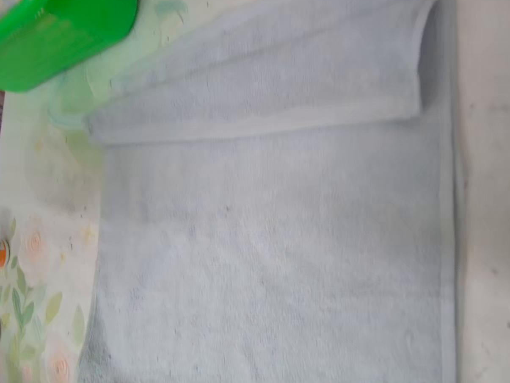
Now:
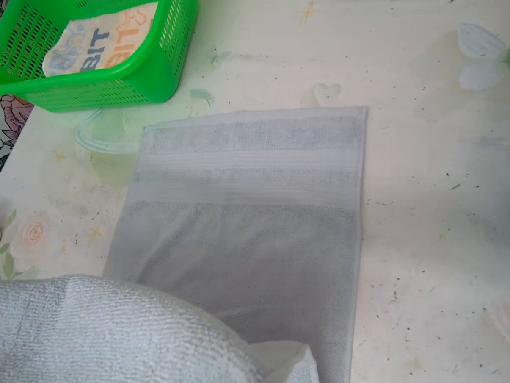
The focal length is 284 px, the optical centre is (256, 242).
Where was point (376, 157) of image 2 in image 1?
[482, 11]
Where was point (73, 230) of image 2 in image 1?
[66, 233]
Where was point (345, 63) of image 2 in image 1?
out of view
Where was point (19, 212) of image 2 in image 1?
[18, 220]
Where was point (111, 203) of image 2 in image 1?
[95, 192]
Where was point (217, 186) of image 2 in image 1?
[210, 141]
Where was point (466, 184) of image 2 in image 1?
out of view
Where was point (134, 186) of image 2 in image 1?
[114, 164]
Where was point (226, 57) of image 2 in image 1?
out of view
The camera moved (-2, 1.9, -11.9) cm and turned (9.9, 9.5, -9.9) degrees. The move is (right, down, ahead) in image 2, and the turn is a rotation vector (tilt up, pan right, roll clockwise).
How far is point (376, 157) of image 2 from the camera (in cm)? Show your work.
Same point in image 1: (482, 11)
Lens distortion: small, but non-square pixels can throw off triangulation
Depth by eye ≈ 31.5 cm
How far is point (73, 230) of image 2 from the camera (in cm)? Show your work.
Same point in image 1: (66, 233)
Lens distortion: small
Without the rotation = (66, 233) rotated by (-9.9, -9.5, 9.9) degrees = (-10, 243)
Parallax in x = -10 − 73 = -83 px
Pixels from centre = -10 − 256 = -266 px
Depth = (focal length × move right − pixels from centre × move ahead) ÷ parallax = (284 × (-2) − (-266) × (-11.9)) ÷ (-83) = (-568 − 3165.4) ÷ (-83) = -3733.4 ÷ (-83) = 45.0 cm
